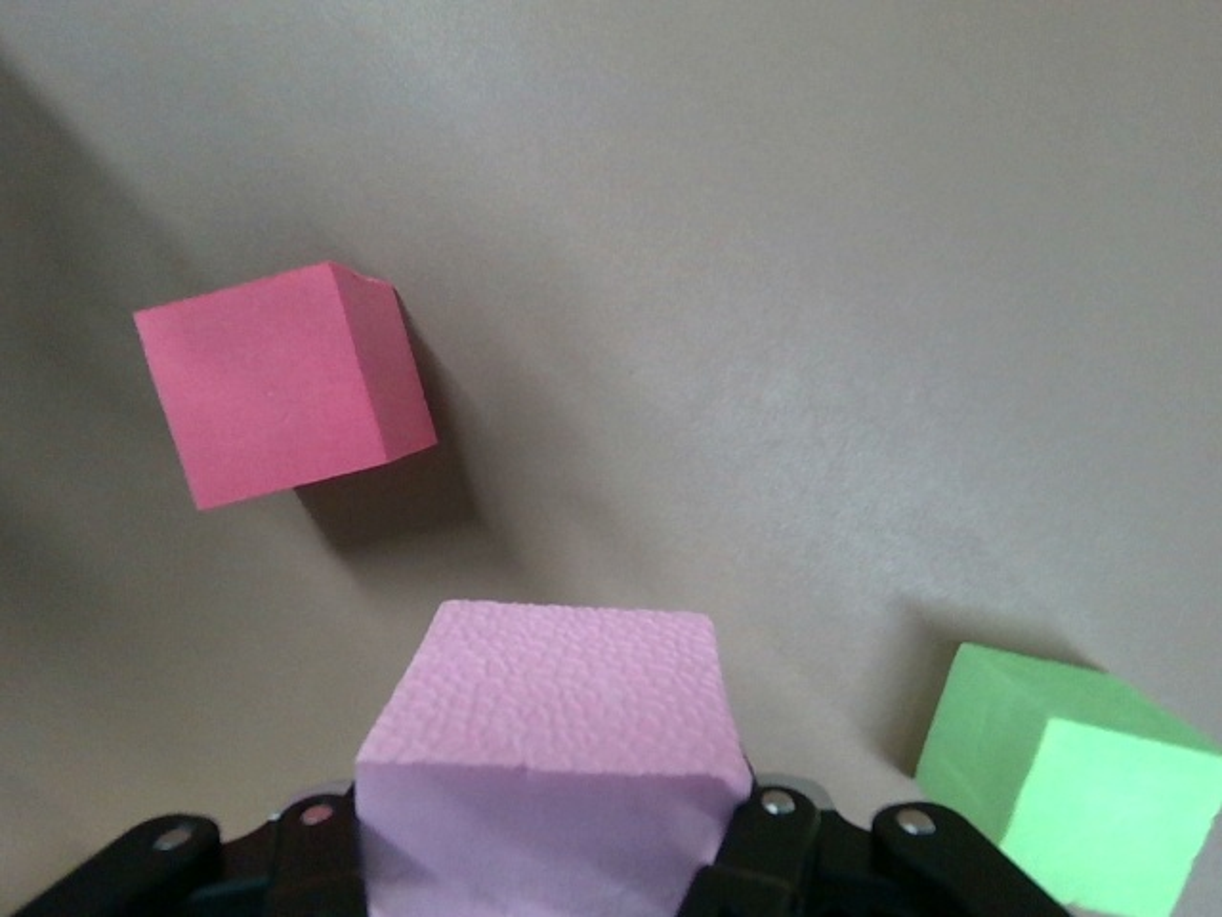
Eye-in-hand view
- If the arm reached for the image centre instead of the pink block @ (287,381), which way would it need to shift to reach the pink block @ (287,381), right or left?
= left
- With a barrier placed midway between the pink block @ (287,381) and the green cube @ (1096,791), which side of it in the image, right or left, would the arm reach to grab the pink block @ (287,381)?
= left
